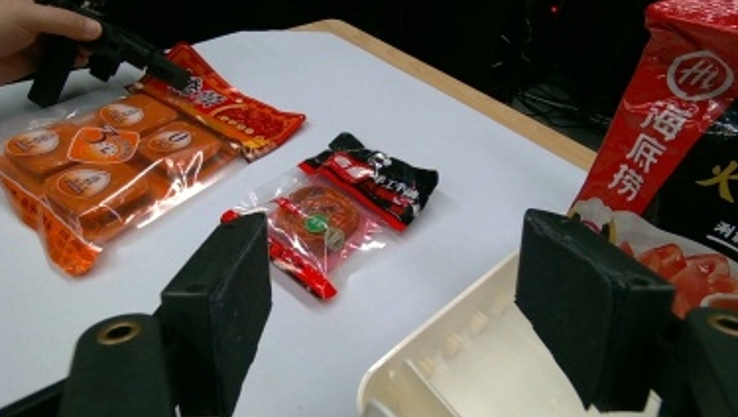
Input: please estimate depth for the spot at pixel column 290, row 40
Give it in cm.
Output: The camera is 60.2cm from the spot at pixel column 290, row 40.
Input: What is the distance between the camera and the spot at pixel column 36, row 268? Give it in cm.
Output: Roughly 29.3cm.
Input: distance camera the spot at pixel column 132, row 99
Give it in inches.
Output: Approximately 16.6in.
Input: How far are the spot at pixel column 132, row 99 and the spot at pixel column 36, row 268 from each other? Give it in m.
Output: Somewhere around 0.199m.
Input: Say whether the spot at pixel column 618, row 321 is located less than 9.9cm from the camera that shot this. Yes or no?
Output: yes
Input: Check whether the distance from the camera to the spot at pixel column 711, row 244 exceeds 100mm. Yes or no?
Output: yes
